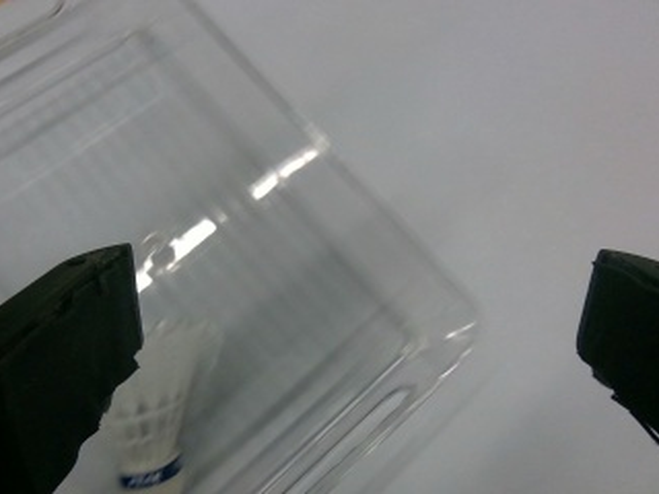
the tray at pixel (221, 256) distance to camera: 23.7 cm
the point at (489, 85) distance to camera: 28.5 cm
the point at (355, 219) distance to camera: 25.1 cm
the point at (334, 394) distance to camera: 22.4 cm
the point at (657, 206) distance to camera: 27.3 cm
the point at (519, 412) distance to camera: 23.1 cm
